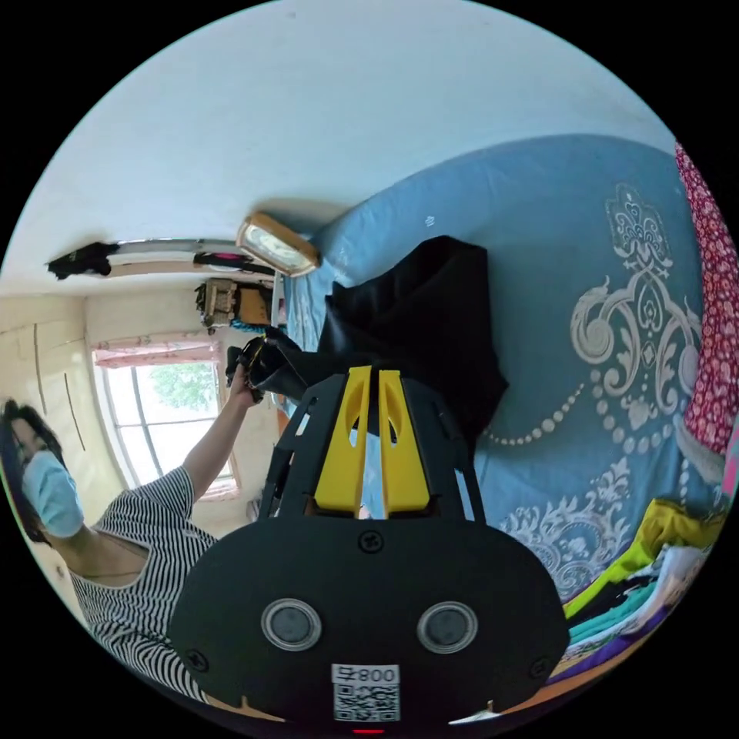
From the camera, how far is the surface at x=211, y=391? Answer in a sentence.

The distance from the camera to the surface at x=211, y=391 is 373.1cm.

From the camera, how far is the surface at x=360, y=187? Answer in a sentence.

The distance from the camera to the surface at x=360, y=187 is 62.8cm.

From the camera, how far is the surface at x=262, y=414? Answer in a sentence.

The distance from the camera to the surface at x=262, y=414 is 427.0cm.

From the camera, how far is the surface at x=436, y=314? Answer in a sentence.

The distance from the camera to the surface at x=436, y=314 is 41.2cm.

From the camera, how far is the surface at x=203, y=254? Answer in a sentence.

The distance from the camera to the surface at x=203, y=254 is 114.5cm.

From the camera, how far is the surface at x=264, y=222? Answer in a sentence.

The distance from the camera to the surface at x=264, y=222 is 79.2cm.

